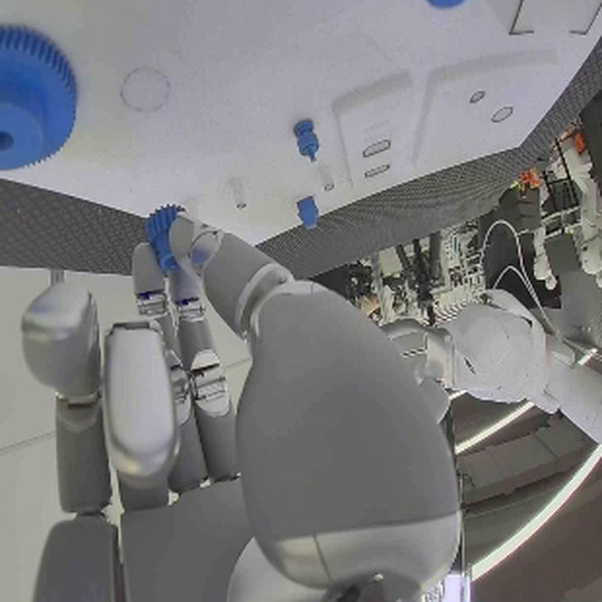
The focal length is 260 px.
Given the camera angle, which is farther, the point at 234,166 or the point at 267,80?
the point at 234,166

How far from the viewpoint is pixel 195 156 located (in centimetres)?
15.5

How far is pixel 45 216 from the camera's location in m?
0.131

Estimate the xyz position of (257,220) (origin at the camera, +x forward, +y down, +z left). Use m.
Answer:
(0.289, -0.073, 0.048)

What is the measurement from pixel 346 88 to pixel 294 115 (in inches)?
1.41

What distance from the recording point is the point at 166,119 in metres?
0.118

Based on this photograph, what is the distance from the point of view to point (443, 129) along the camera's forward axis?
19.8 centimetres

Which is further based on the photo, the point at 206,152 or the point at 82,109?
the point at 206,152

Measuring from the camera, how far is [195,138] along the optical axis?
0.142 metres

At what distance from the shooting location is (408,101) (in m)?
0.163

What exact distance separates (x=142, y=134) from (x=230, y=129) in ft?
0.173

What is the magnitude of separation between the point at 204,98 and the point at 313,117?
7.4 centimetres

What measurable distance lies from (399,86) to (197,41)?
126mm

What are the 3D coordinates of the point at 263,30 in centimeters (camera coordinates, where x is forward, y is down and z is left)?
(9.5, -9.8, 1.2)

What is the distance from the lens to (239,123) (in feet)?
0.476

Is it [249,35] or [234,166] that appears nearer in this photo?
[249,35]

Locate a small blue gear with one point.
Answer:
[164,226]

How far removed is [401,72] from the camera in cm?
13.9
